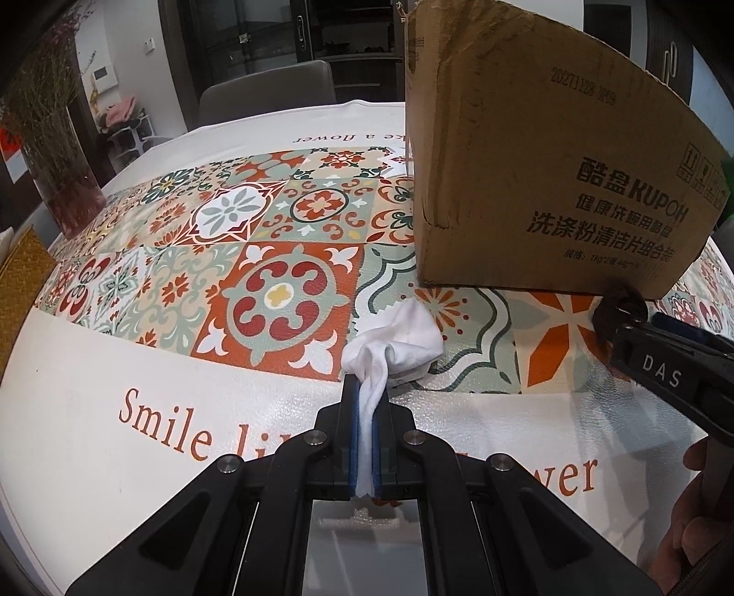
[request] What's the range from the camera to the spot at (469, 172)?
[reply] about 0.100 meters
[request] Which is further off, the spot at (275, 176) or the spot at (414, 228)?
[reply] the spot at (275, 176)
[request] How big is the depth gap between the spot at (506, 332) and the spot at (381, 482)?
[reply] about 0.082 meters
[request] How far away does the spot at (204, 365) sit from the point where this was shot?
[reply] about 0.142 meters
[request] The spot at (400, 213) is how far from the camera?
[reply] about 0.213 meters
